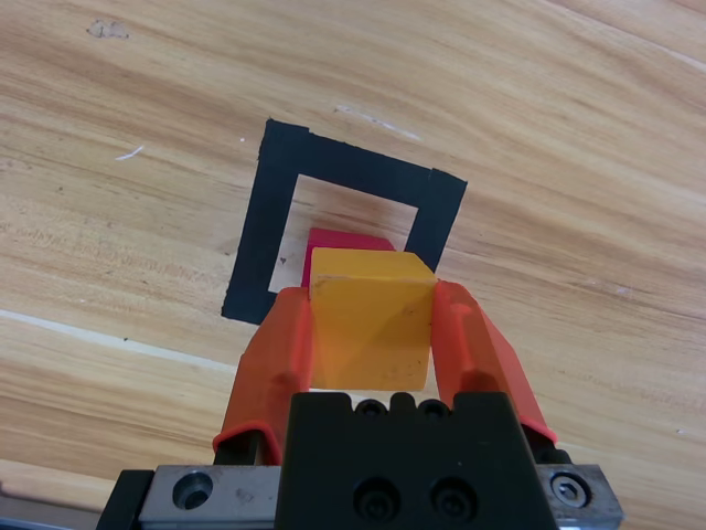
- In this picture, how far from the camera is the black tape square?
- 20.8 cm.
